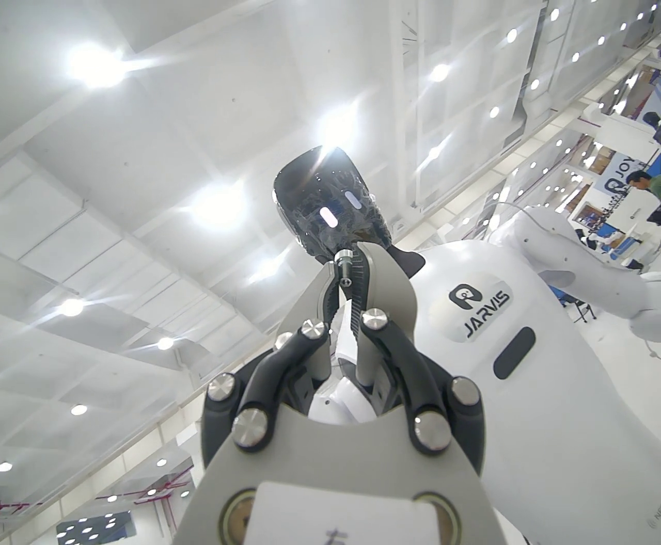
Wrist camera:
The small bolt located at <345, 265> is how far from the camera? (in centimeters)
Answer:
12.5 centimeters
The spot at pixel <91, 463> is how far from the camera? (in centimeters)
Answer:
508.5 centimeters
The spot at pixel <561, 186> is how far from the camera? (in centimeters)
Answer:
546.2 centimeters
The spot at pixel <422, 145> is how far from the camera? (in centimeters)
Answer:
434.5 centimeters
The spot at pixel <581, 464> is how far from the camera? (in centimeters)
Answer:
23.4 centimeters
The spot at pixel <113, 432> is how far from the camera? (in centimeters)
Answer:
498.6 centimeters
